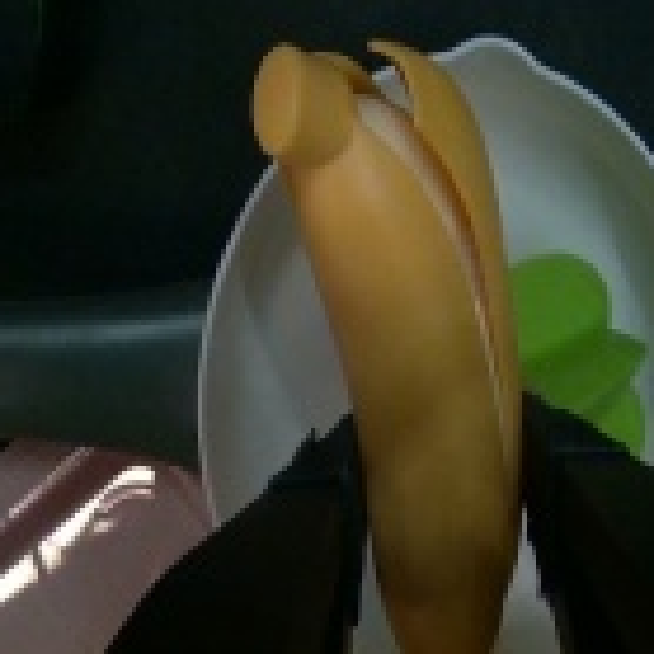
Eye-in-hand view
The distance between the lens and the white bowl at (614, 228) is 6.7 inches.
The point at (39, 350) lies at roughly 7.0 inches from the camera.
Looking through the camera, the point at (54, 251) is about 7.6 inches away.
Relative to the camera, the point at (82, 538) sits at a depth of 7.7 inches.
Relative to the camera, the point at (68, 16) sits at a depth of 7.2 inches.
